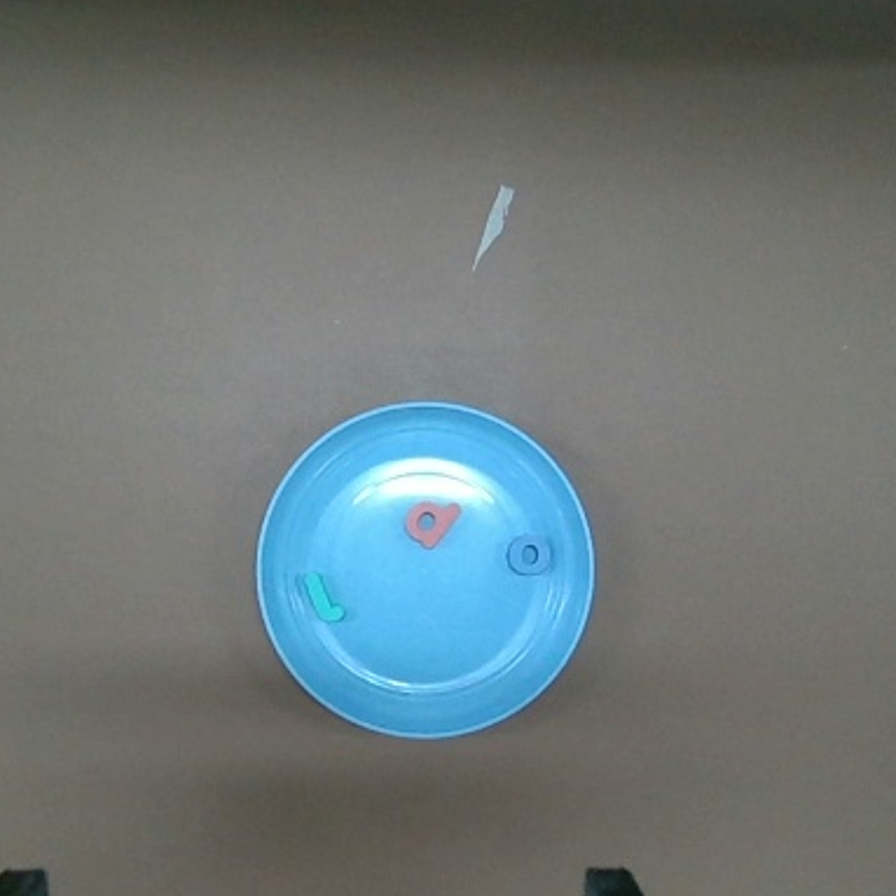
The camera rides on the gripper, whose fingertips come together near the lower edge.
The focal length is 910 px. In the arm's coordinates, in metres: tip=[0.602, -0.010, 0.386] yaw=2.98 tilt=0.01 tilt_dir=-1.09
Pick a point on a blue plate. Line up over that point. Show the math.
Blue plate: pixel (394, 677)
Spot straight below the gripper: (366, 598)
Gap right in the picture ~ 0.016 m
Gap up in the picture ~ -0.048 m
Picture right, in the arm's axes = (cos(yaw), sin(yaw)) = (cos(2.98), sin(2.98)) = (-0.987, 0.161)
Picture up, in the arm's axes = (-sin(yaw), cos(yaw)) = (-0.161, -0.987)
Move = gap right * picture right + gap up * picture up = 0.016 * (-0.987, 0.161) + (-0.048) * (-0.161, -0.987) = (-0.008, 0.050) m
New position = tip + move = (0.602, -0.010) + (-0.008, 0.050) = (0.594, 0.040) m
Length of the move = sqrt((-0.008)**2 + 0.050**2) = 0.051 m
Lined up to begin with (within 0.02 m)? 0.051 >= 0.02, so no
